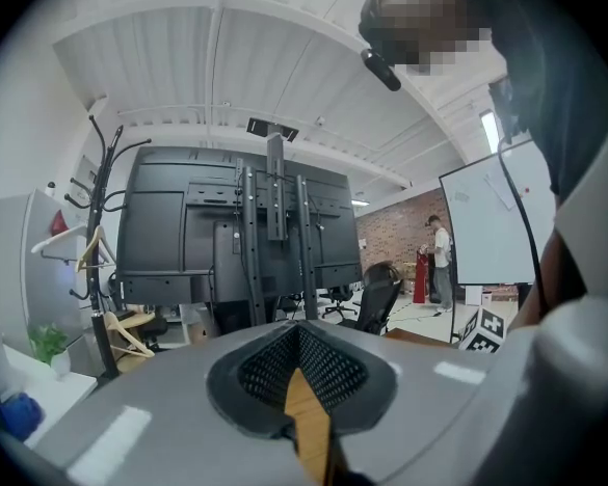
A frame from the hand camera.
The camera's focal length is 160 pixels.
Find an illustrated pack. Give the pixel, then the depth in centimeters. I can't answer that: there isn't an illustrated pack in the photo.
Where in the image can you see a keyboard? I don't see the keyboard anywhere in the frame.
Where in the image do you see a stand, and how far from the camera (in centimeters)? 273,234, 58 centimeters
